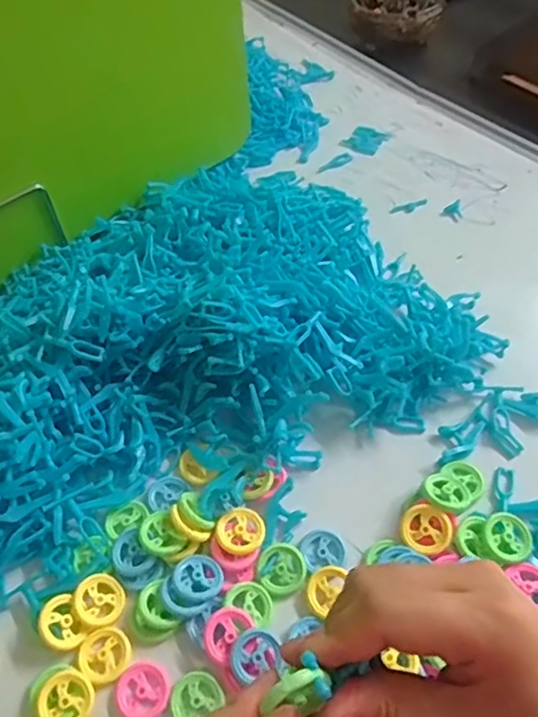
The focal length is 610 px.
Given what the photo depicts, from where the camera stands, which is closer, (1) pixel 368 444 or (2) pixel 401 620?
(2) pixel 401 620

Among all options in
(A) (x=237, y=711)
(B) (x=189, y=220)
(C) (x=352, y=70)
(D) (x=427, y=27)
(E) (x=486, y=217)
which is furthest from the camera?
(D) (x=427, y=27)

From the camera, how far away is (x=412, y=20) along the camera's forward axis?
908mm

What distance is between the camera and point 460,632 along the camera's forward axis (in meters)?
0.216

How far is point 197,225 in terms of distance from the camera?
1.665ft

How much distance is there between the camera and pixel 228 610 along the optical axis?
346 mm

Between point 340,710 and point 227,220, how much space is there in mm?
385

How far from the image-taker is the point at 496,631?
0.216m

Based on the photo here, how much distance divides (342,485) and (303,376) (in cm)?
7.8

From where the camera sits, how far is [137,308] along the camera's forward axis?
415 mm

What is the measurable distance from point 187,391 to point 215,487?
7.6 centimetres

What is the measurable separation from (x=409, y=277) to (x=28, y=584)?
1.179 feet

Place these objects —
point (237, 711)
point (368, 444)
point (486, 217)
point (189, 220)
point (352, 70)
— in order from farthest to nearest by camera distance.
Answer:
point (352, 70)
point (486, 217)
point (189, 220)
point (368, 444)
point (237, 711)

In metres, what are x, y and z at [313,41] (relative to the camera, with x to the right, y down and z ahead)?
(0.055, -0.391, 0.756)

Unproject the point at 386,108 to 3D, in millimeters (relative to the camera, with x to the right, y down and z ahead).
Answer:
(128, -273, 672)

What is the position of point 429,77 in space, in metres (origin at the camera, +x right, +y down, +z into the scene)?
(0.258, -0.453, 0.994)

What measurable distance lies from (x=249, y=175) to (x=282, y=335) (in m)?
0.252

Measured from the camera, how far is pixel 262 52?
719 millimetres

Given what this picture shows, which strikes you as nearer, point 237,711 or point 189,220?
point 237,711

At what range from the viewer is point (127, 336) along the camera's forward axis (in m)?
0.413

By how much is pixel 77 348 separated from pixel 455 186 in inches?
15.21

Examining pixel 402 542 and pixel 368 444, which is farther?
pixel 368 444

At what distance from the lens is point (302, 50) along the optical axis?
0.747m
